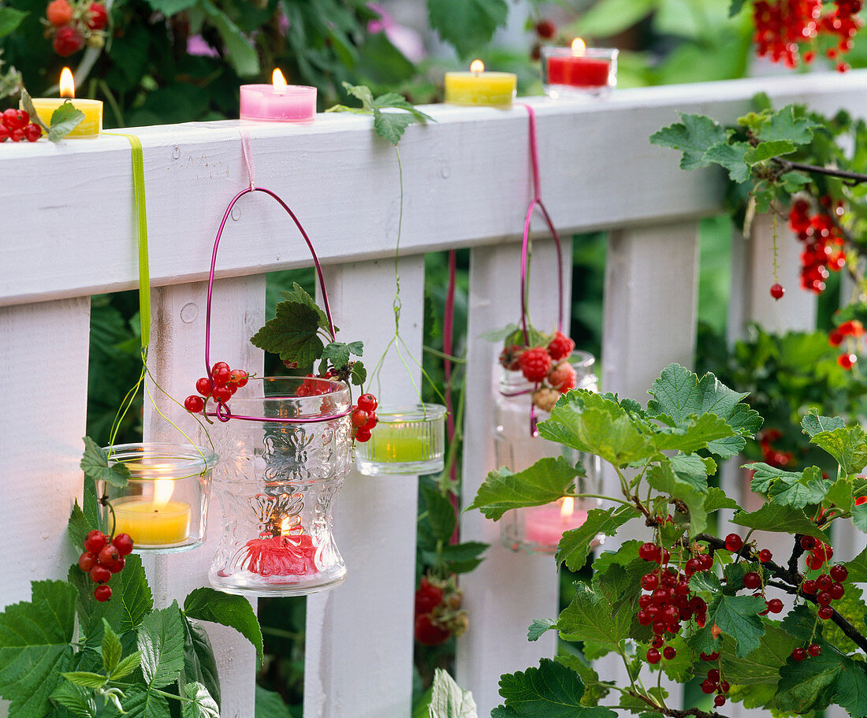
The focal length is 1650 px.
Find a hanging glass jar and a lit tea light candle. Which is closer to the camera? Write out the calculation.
Hanging glass jar: at (536, 448), depth ≈ 103.4 cm
Lit tea light candle: at (278, 102), depth ≈ 89.8 cm
Compare the depths: 89.8 < 103.4
Answer: lit tea light candle
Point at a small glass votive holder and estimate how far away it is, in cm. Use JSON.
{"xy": [159, 496], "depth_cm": 81.5}
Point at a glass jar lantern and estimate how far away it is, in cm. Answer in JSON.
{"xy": [280, 486], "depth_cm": 85.6}
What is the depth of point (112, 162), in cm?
81.4
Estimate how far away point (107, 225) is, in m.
0.82
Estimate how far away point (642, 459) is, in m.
0.78
